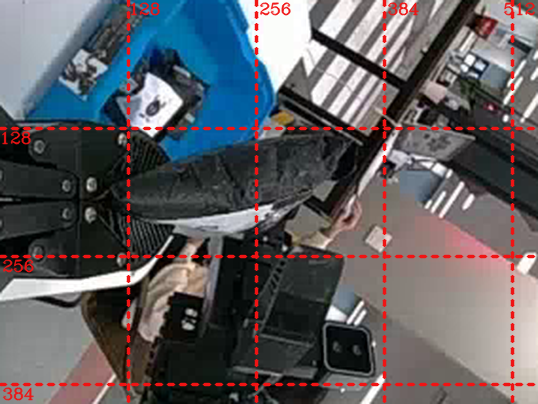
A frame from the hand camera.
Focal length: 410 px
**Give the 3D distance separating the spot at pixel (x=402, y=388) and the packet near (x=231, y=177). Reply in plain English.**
The distance is about 4.63 m.

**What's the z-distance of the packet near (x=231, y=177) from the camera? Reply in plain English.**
Roughly 0.15 m from the viewpoint.

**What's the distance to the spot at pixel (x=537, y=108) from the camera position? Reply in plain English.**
The depth is 6.78 m.

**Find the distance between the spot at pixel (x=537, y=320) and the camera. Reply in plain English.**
Estimated at 2.26 m.

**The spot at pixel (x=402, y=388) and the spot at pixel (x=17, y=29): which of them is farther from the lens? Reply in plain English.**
It would be the spot at pixel (x=402, y=388).

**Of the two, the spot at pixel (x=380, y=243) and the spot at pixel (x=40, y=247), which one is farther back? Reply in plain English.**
I think the spot at pixel (x=380, y=243).

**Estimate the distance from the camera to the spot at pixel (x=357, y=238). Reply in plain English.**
It's about 2.59 m away.

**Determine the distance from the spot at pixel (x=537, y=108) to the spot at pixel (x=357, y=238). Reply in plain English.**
That's roughly 6.17 m.

